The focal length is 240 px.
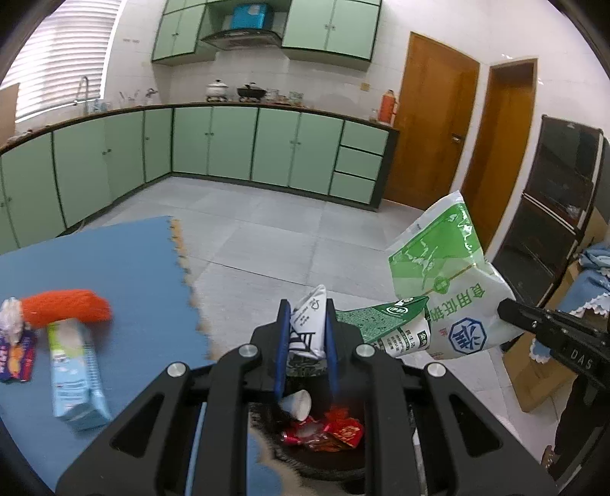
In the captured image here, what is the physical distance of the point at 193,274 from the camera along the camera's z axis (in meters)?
1.004

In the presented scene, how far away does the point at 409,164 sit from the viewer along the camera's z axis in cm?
229.7

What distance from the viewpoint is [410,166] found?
2304 millimetres

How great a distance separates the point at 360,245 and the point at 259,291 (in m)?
0.777

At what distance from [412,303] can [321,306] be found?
0.099 meters

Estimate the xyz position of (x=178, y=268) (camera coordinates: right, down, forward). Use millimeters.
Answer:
(-168, 23, 272)

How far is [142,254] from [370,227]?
1660 mm

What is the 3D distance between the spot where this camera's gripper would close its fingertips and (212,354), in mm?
125

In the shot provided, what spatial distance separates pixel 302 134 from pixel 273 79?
92.4cm

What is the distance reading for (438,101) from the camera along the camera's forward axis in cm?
186.7

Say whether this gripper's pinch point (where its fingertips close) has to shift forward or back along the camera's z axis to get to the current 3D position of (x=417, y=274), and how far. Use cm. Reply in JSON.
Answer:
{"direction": "forward", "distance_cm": 7.4}

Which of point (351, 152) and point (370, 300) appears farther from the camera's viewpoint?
point (351, 152)

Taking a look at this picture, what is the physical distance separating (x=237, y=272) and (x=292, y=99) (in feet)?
5.148

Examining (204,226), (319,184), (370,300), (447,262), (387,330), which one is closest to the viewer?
(387,330)

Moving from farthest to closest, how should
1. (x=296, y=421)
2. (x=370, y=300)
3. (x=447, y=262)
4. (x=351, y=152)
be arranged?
1. (x=351, y=152)
2. (x=370, y=300)
3. (x=296, y=421)
4. (x=447, y=262)

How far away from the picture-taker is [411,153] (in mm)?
2228

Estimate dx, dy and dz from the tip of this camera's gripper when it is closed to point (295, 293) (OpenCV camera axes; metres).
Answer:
(-0.052, 0.156, 0.899)

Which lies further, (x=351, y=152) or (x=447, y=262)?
(x=351, y=152)

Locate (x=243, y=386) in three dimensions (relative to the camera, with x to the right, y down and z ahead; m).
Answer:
(-0.020, 0.042, 0.063)

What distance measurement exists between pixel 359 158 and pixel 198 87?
209.8 cm

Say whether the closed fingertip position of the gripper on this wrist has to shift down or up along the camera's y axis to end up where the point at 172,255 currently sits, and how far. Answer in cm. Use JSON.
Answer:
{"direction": "up", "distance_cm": 2.8}

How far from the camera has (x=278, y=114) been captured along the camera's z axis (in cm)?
172.0

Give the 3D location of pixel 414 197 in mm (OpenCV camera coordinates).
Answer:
(1235, -614, 2477)

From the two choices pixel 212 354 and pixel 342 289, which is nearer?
pixel 212 354

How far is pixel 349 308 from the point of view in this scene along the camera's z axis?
1.004 m

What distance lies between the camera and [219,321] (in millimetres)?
822

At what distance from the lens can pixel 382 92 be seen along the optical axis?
6.379 ft
